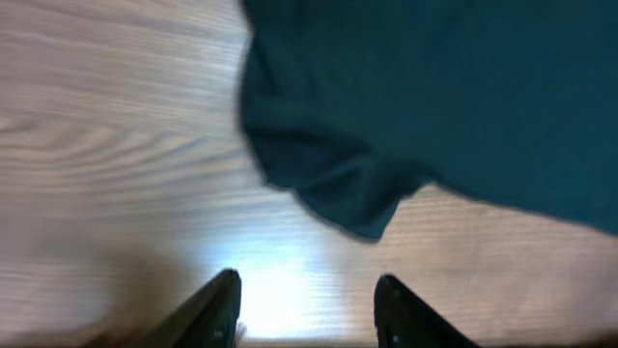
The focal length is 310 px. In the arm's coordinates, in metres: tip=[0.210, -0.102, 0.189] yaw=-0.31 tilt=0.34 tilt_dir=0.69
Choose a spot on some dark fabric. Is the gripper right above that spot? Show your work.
Dark fabric: at (407, 92)
Spot straight below the gripper: (268, 176)
Error right in the picture ~ 0.130 m
Error up in the picture ~ 0.076 m
Picture right, in the arm's axes = (cos(yaw), sin(yaw)) = (cos(-0.31), sin(-0.31)) = (0.952, -0.305)
Picture up, in the arm's axes = (-sin(yaw), cos(yaw)) = (0.305, 0.952)
Move = error right * picture right + error up * picture up = 0.130 * (0.952, -0.305) + 0.076 * (0.305, 0.952) = (0.147, 0.033) m
Target = tip + move = (0.210, -0.102) + (0.147, 0.033) = (0.357, -0.069) m
Distance to move = sqrt(0.147**2 + 0.033**2) = 0.151 m
Lined up (within 0.02 m)? 0.151 >= 0.02, so no
